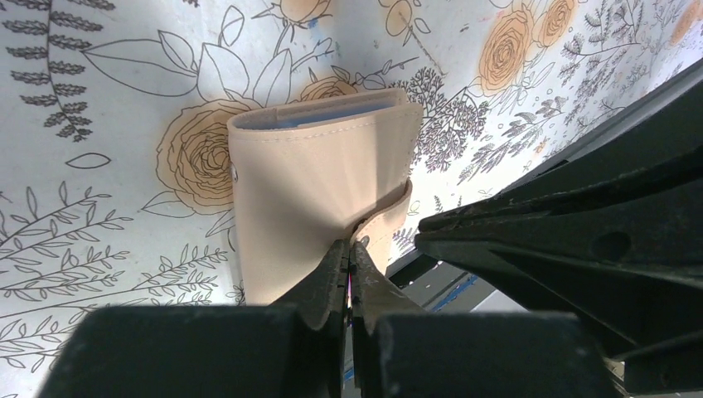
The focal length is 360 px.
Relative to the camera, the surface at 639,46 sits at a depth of 0.28 m.
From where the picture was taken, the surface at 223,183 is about 0.12 m away.
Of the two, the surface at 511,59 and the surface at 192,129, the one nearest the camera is the surface at 192,129.
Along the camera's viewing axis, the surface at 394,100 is 0.14 m out.
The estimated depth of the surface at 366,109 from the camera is 0.13 m.
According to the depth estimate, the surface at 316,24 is 0.11 m from the camera.
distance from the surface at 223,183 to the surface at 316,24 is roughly 0.06 m
